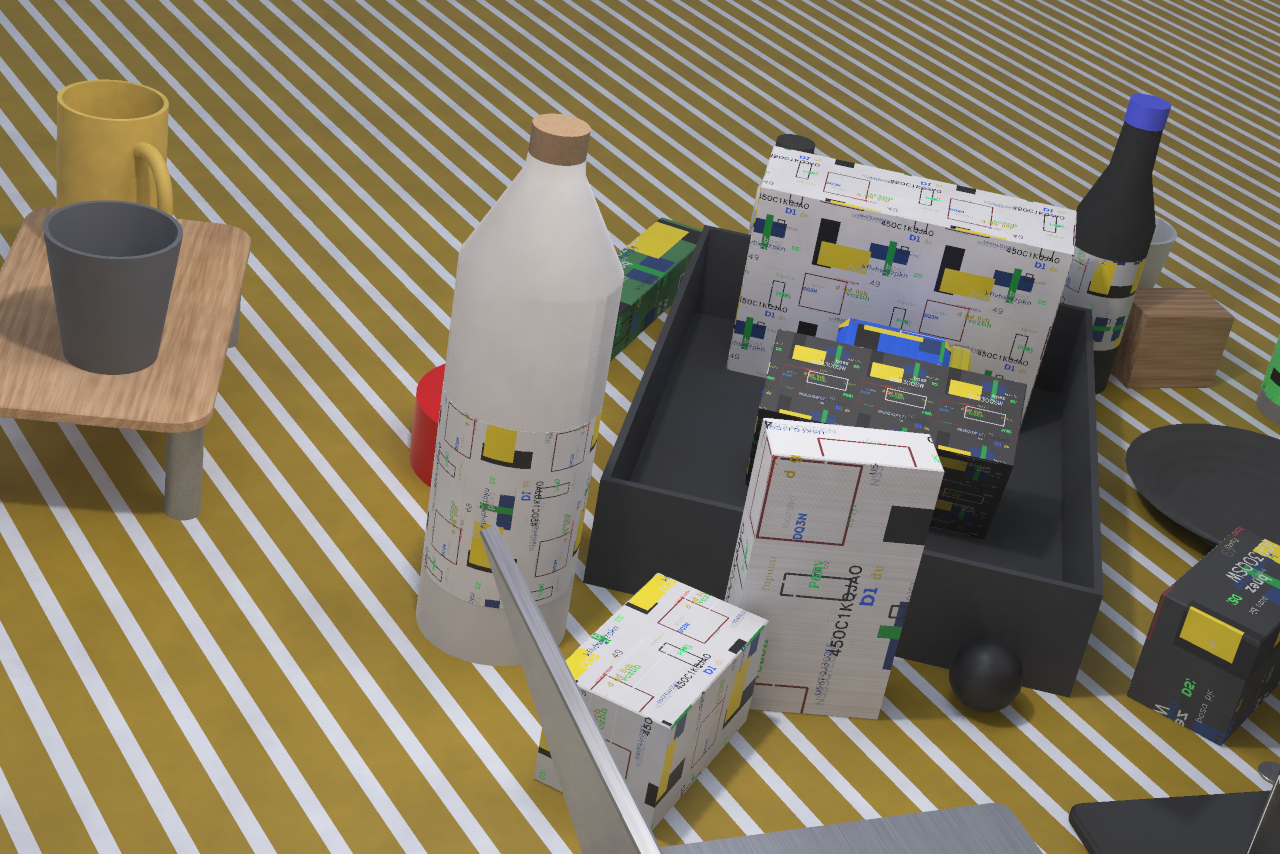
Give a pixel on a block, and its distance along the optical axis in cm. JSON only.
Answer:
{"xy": [1172, 339], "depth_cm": 153.6}

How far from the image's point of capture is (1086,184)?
1.927 m

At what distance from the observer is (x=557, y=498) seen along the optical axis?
1.070m

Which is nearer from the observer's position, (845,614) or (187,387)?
(845,614)

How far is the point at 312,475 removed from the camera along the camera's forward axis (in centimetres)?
125.9

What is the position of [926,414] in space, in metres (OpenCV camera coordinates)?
(0.182, -0.008, 1.248)

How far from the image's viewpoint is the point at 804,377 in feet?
4.130

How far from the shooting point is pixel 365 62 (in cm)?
191.1

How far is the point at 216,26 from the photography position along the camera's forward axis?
1934 millimetres

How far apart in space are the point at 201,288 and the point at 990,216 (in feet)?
1.780

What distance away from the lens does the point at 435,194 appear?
1.667 m

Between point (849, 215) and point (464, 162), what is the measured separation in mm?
482

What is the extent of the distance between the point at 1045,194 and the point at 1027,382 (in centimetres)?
51.6

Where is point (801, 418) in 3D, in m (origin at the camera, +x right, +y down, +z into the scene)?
(0.102, -0.005, 1.243)

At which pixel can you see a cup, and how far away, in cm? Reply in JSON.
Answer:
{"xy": [108, 289], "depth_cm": 113.7}

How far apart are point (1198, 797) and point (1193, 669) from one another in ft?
0.278

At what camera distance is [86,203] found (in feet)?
3.874

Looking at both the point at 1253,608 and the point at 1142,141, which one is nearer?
the point at 1253,608

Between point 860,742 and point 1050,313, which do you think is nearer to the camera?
point 860,742
